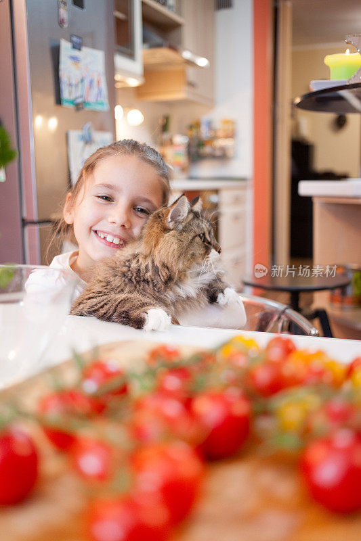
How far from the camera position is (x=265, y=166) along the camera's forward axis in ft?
12.5

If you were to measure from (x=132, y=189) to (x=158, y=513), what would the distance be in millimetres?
858

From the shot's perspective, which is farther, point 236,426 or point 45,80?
point 45,80

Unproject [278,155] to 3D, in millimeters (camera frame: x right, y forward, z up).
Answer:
(753, 3908, 881)

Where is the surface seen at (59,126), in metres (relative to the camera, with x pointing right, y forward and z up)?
(-0.44, 1.88, 0.53)

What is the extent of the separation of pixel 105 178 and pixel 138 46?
1646mm

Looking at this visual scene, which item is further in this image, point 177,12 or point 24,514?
point 177,12

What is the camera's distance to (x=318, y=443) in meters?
0.30

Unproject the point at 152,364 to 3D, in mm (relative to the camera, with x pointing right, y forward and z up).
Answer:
(-26, 484, -89)

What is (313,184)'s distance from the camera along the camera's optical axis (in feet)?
6.28

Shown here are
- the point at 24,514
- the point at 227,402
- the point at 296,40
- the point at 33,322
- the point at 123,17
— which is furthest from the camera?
the point at 296,40

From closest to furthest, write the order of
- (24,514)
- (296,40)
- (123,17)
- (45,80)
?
(24,514), (45,80), (123,17), (296,40)

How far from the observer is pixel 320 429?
1.03ft

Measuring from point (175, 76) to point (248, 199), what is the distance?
1025mm

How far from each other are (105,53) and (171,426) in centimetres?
192

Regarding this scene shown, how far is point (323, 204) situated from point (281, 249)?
1496 millimetres

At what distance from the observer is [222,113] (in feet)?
12.6

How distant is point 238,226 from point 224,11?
4.47 ft

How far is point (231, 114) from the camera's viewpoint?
385 centimetres

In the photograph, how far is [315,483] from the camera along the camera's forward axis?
0.29m

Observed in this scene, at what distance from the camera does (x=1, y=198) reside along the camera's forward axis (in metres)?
1.78

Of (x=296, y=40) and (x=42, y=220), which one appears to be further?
(x=296, y=40)

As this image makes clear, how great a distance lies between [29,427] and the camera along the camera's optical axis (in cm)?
40
